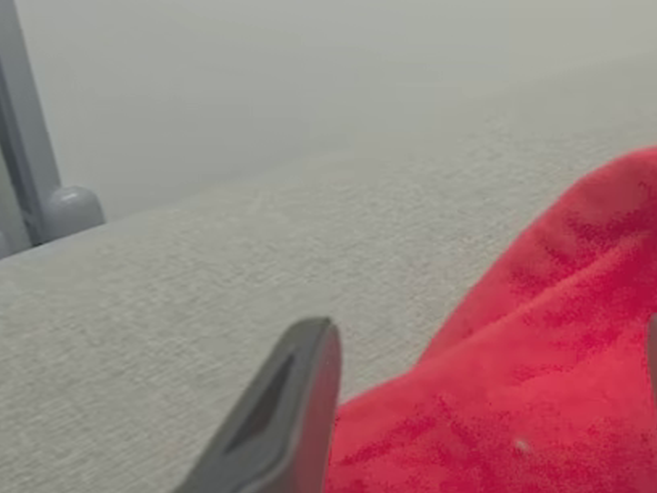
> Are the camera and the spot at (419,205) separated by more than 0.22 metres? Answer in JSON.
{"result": true}
